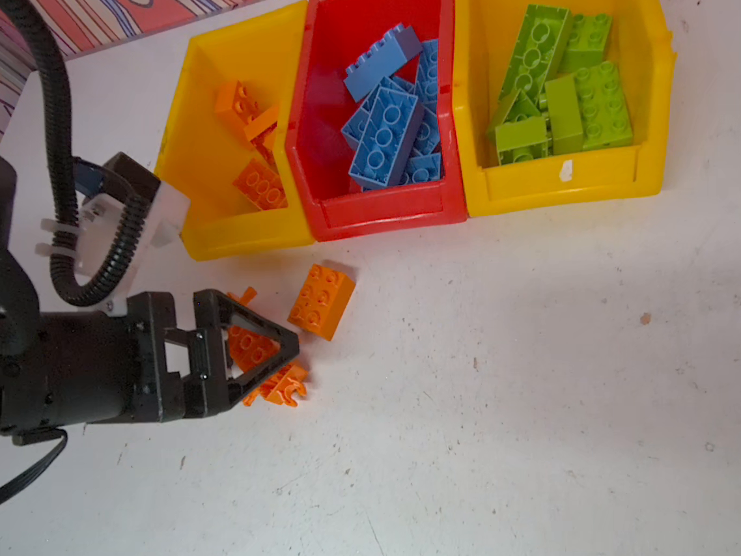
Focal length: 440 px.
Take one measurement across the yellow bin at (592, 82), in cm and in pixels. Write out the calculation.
Physical size: about 12.1 cm
Edges: (454, 82), (671, 82)
Size in the image = 671 - 454 = 217 px
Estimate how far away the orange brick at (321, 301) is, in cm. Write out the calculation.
Physical size: about 4.7 cm
Edges: (308, 331), (336, 271)
Size in the image = sqrt((336 - 308)^2 + (331 - 271)^2) = 66 px
Depth = focal length * physical size / size in the image = 440 * 4.7 / 66 = 31.3 cm
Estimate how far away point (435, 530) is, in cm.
27.5
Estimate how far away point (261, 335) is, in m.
0.290
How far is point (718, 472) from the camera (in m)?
0.238
